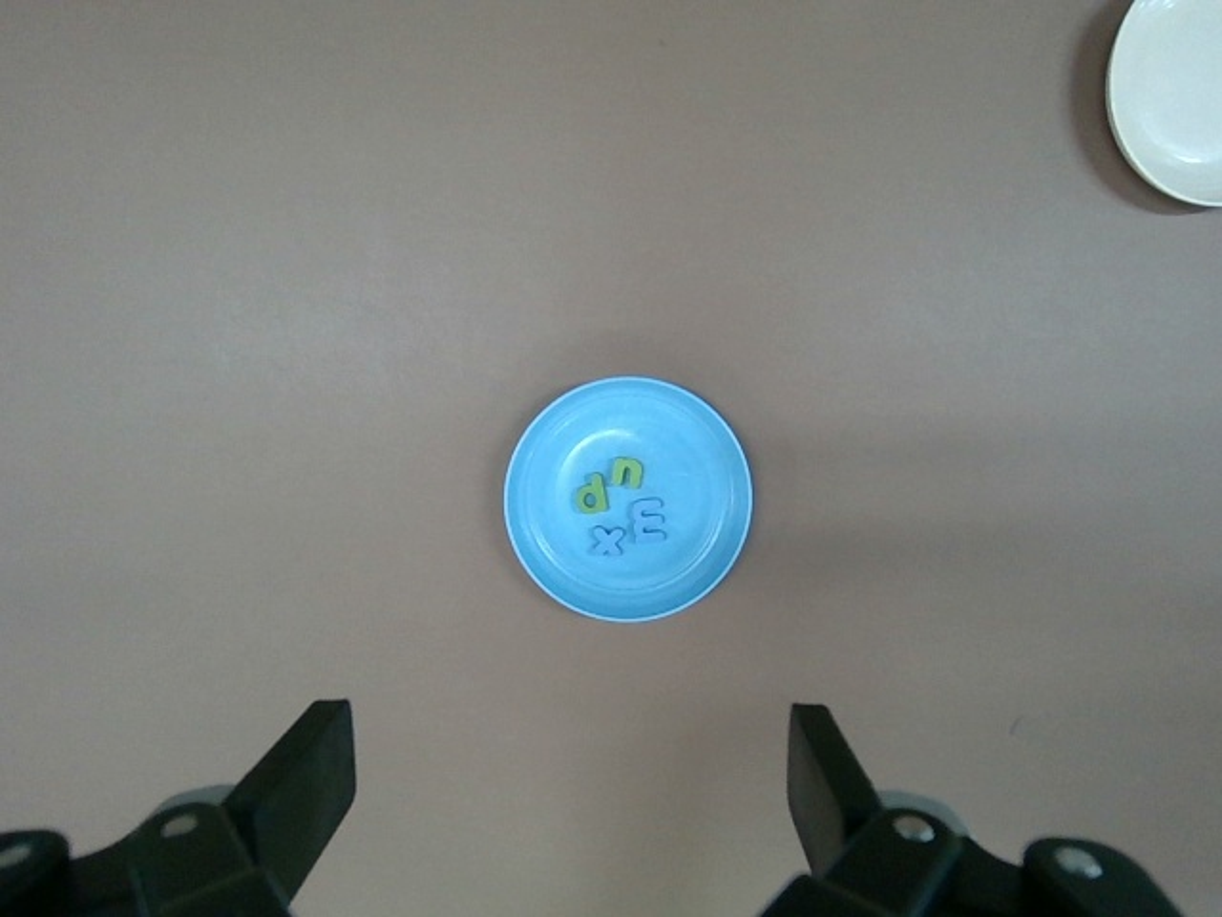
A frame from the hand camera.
**Width of the blue plate greater than 400 mm? Write 1 for yes and 0 for no.**
0

